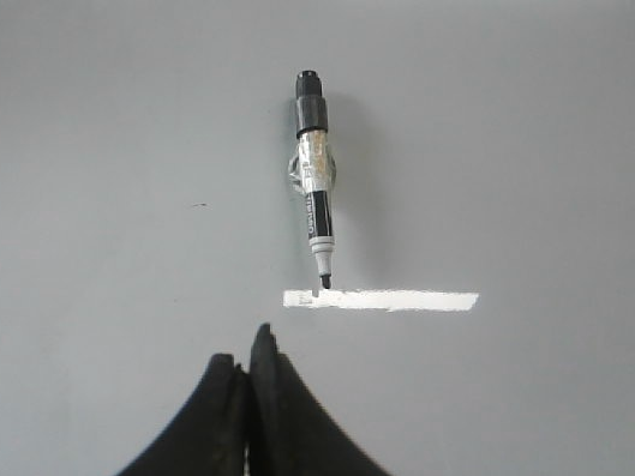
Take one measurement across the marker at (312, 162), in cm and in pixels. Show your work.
Real size ≈ 11.5 cm
Opposite edges: (312, 71), (312, 253)
Size in the image = 253 − 71 = 182 px
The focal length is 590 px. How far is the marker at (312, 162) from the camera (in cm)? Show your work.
Depth = focal length × real size / size in the image = 590 × 11.5 / 182 = 37.3 cm
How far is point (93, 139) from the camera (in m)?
0.376
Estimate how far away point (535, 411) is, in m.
0.357
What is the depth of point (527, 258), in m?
0.371
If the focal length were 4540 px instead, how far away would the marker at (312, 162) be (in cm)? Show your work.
Depth = focal length × real size / size in the image = 4540 × 11.5 / 182 = 286.9 cm
